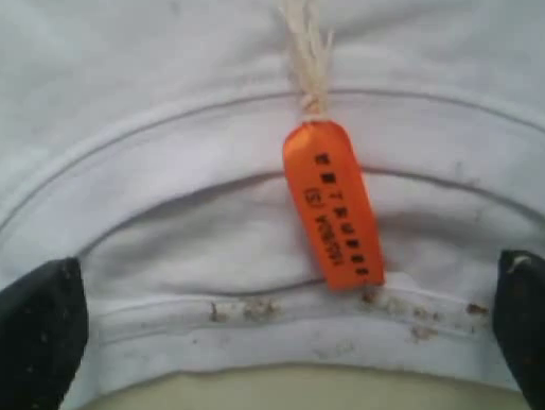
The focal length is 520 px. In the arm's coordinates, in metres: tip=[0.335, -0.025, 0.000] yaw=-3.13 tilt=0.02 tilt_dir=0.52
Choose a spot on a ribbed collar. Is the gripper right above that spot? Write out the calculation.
Ribbed collar: at (211, 322)
Going straight down, the gripper lands at: (290, 275)
Error right in the image ≈ -0.020 m
Error up in the image ≈ -0.016 m
Image right, in the arm's axes = (cos(yaw), sin(yaw)) = (cos(-3.13), sin(-3.13)) = (-1.000, -0.012)
Image up, in the arm's axes = (-sin(yaw), cos(yaw)) = (0.012, -1.000)
Move = error right × image right + error up × image up = -0.020 × (-1.000, -0.012) + (-0.016) × (0.012, -1.000) = (0.020, 0.016) m
Target = tip + move = (0.335, -0.025) + (0.020, 0.016) = (0.355, -0.009) m
Length of the move = √(0.020² + 0.016²) = 0.026 m
Lined up (within 0.02 m)? 0.026 ≥ 0.02, so no
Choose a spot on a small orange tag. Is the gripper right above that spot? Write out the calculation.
Small orange tag: at (333, 204)
Going straight down, the gripper lands at: (290, 275)
Error right in the image ≈ 0.009 m
Error up in the image ≈ 0.024 m
Image right, in the arm's axes = (cos(yaw), sin(yaw)) = (cos(-3.13), sin(-3.13)) = (-1.000, -0.012)
Image up, in the arm's axes = (-sin(yaw), cos(yaw)) = (0.012, -1.000)
Move = error right × image right + error up × image up = 0.009 × (-1.000, -0.012) + 0.024 × (0.012, -1.000) = (-0.009, -0.024) m
Target = tip + move = (0.335, -0.025) + (-0.009, -0.024) = (0.326, -0.049) m
Length of the move = √((-0.009)² + (-0.024)²) = 0.026 m
Lined up (within 0.02 m)? 0.026 ≥ 0.02, so no
